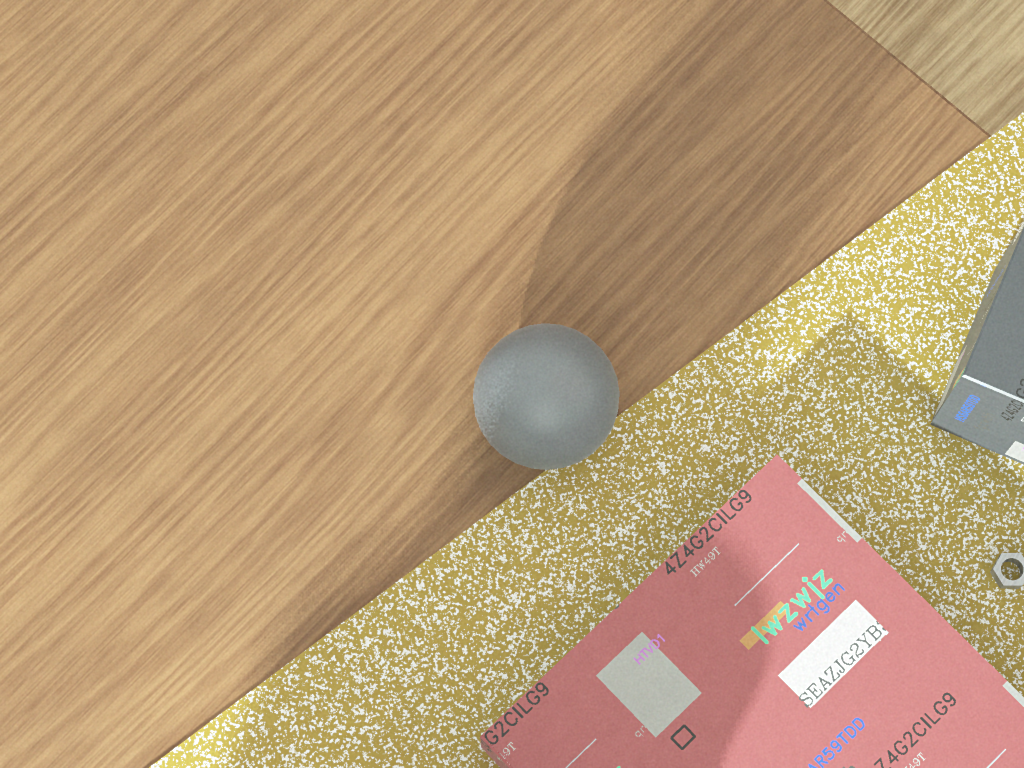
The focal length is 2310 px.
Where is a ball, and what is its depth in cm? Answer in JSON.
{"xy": [546, 396], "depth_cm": 86.7}
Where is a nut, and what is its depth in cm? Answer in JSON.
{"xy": [999, 575], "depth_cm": 89.7}
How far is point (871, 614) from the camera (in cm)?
86.9
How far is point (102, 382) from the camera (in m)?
0.928
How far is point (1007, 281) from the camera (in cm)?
86.5
